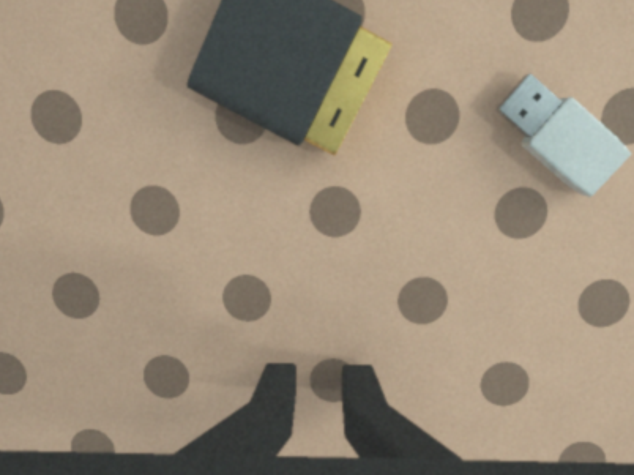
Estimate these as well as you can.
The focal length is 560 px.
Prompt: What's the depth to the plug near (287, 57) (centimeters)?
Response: 15.0 cm

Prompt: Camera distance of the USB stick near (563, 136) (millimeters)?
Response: 153 mm

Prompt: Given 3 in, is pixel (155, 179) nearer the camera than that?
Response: nope

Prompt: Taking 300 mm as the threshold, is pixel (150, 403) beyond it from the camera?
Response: nope

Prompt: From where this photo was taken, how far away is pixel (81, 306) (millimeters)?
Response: 176 mm

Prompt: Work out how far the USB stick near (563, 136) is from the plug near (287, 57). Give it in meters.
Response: 0.077 m

